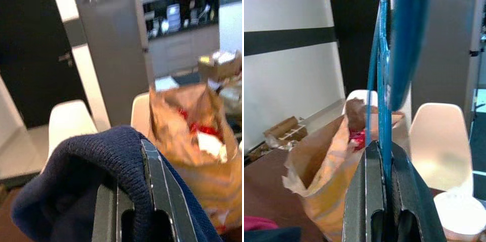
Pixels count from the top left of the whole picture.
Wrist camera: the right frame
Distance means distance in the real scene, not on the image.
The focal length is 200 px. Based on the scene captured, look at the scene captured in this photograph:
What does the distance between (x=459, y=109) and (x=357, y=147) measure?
806 mm

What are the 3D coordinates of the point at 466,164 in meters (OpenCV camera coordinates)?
(0.474, 0.207, 0.957)

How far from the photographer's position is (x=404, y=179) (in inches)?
2.89

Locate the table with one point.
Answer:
(249, 184)

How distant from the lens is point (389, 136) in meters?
0.079

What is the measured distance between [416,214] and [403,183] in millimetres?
11

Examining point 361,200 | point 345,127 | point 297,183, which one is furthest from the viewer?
point 345,127

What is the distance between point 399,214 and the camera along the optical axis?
6.6 centimetres

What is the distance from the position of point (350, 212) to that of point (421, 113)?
3.384 feet

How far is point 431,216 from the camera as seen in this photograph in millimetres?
65

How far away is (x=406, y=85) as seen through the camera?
65mm

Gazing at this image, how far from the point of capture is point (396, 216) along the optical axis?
0.067 meters

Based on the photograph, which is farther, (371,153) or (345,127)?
(345,127)

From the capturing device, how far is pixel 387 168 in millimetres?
79

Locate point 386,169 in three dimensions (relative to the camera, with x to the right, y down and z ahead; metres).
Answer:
(0.008, 0.019, 0.079)

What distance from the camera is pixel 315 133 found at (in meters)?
0.396

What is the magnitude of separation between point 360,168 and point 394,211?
20mm

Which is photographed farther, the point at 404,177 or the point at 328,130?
the point at 328,130
